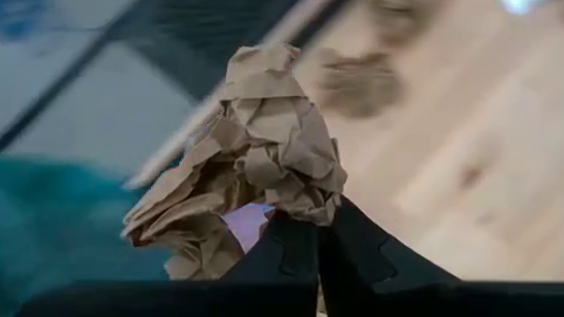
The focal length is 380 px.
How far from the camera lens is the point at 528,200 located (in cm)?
36.6

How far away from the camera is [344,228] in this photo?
0.079 metres

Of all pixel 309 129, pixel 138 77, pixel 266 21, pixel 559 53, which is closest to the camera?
pixel 309 129

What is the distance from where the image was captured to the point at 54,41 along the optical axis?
4.835 ft

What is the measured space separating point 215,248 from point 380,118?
0.329 meters

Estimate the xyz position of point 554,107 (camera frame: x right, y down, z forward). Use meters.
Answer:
(0.277, -0.052, 0.377)

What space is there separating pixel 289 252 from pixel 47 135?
1581 mm

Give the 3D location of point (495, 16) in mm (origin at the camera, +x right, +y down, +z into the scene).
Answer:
(235, -156, 405)

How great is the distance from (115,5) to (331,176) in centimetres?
163.3

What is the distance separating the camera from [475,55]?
1.317ft

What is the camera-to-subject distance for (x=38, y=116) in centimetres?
141.2

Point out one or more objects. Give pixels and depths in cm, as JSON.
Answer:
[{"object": "brown paper wad", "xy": [247, 150], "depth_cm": 9.5}]

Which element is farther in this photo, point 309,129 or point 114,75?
point 114,75

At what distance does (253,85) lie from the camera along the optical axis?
0.097 metres

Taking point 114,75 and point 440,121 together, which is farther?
point 114,75

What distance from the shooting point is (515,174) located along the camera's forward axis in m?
0.372

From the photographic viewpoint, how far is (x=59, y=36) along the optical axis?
58.00 inches

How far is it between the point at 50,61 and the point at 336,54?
1429 millimetres
